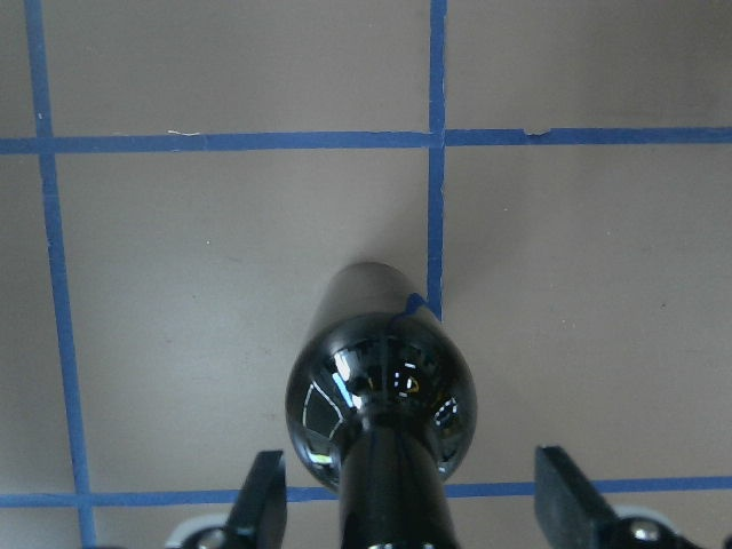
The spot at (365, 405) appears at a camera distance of 17.0 centimeters.
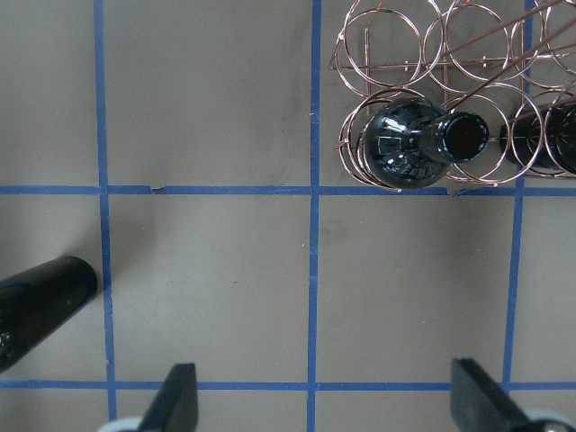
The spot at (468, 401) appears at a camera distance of 13.1 centimeters.
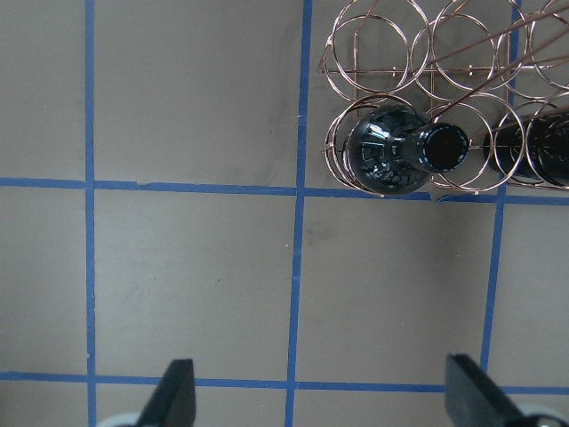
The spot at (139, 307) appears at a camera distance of 49.3 centimeters.
